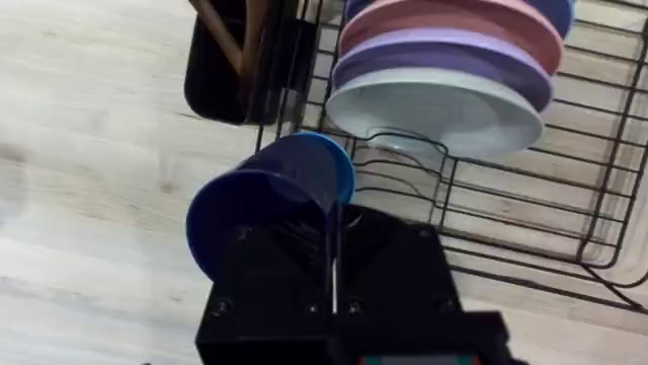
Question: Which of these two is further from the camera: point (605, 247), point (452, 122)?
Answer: point (605, 247)

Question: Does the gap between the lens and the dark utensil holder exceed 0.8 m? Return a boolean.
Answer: false

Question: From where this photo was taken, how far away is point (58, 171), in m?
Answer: 0.42 m

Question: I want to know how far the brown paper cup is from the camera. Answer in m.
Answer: There isn't a brown paper cup in this view.

